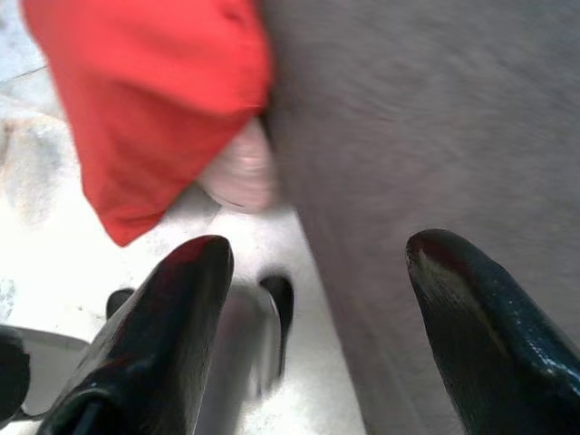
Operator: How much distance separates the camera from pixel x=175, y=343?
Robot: It's 2.4 in away.
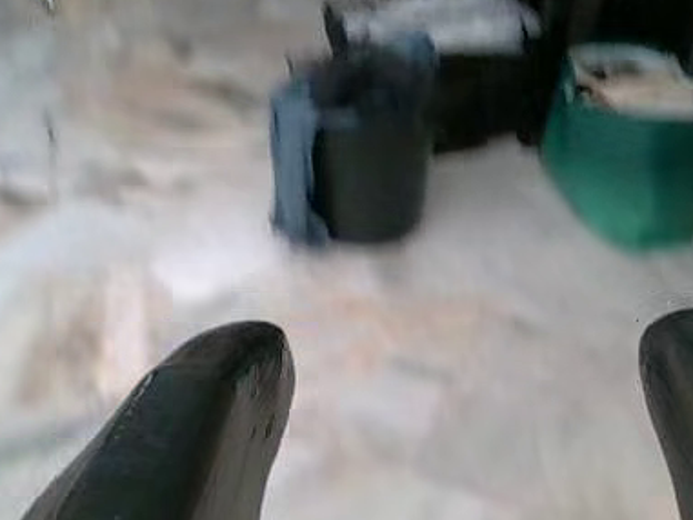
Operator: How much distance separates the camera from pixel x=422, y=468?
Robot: It's 38.6 in away.
